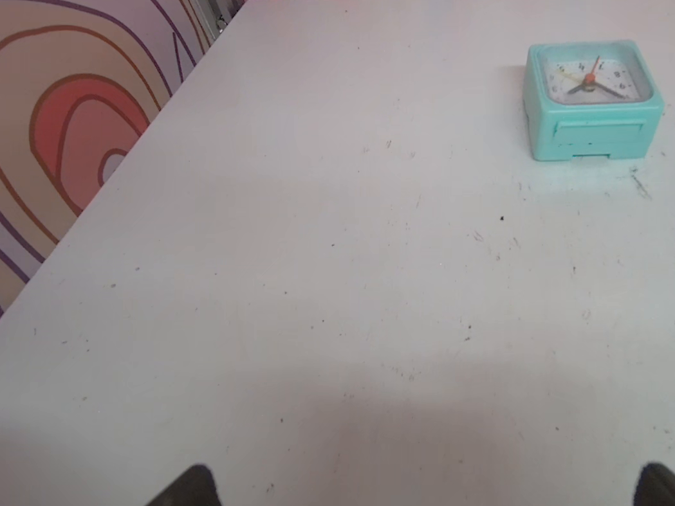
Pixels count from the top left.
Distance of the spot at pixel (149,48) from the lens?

It's about 14.9 inches away.

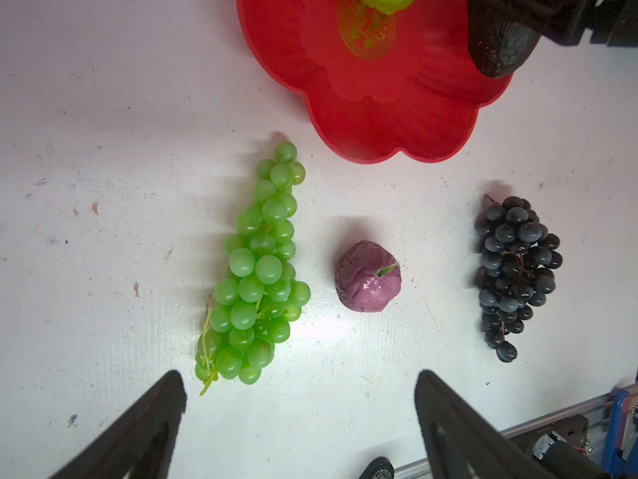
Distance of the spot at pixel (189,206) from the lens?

It's about 8.2 inches away.

